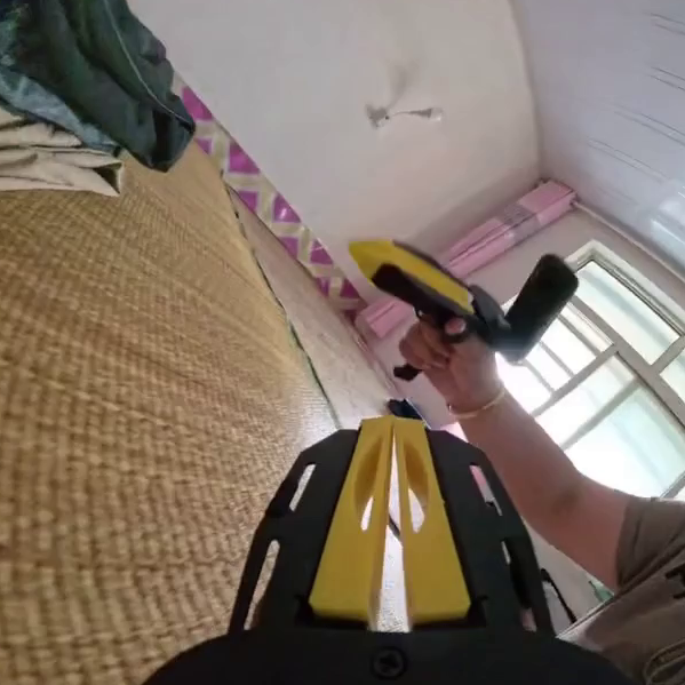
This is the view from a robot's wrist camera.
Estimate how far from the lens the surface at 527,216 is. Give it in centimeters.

About 226.7 cm

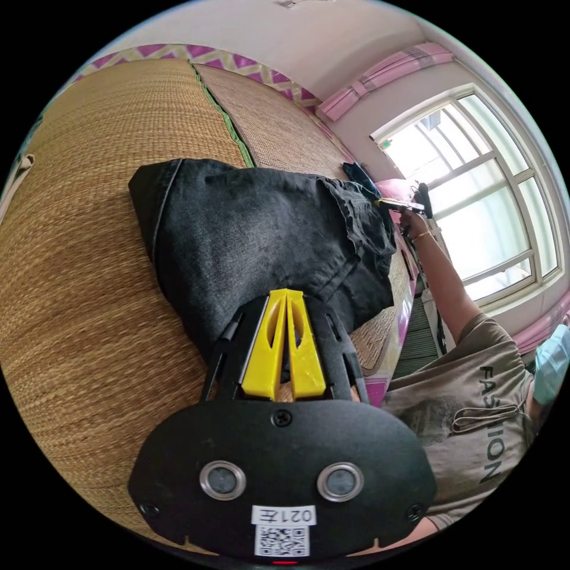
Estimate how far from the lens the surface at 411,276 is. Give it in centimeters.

About 80.0 cm

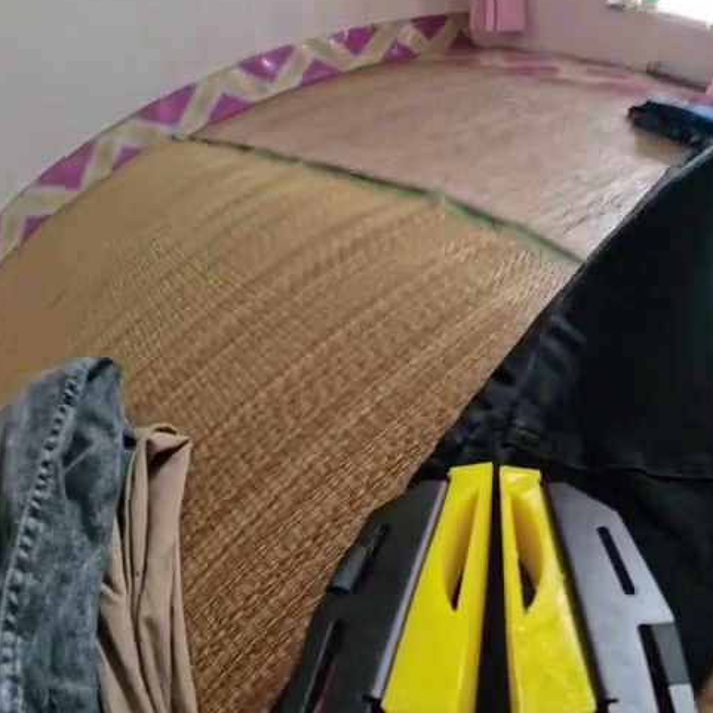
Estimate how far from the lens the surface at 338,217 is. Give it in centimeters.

About 56.5 cm

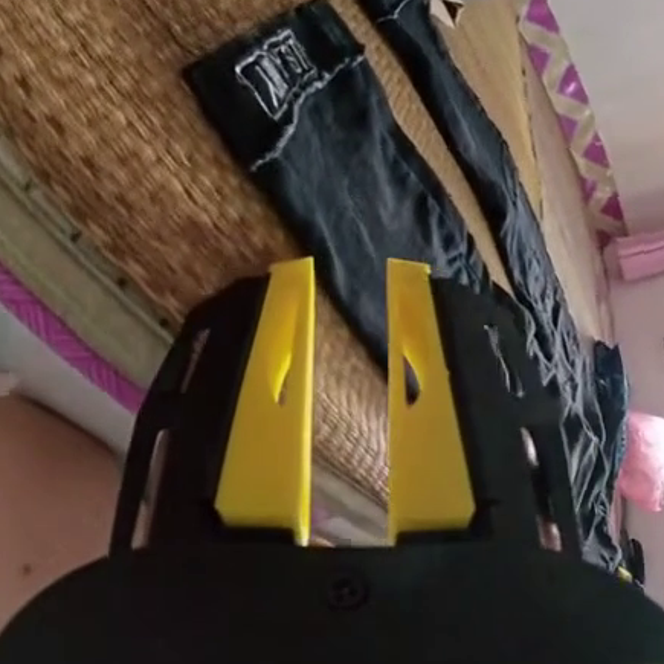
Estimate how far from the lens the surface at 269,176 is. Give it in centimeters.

About 17.9 cm

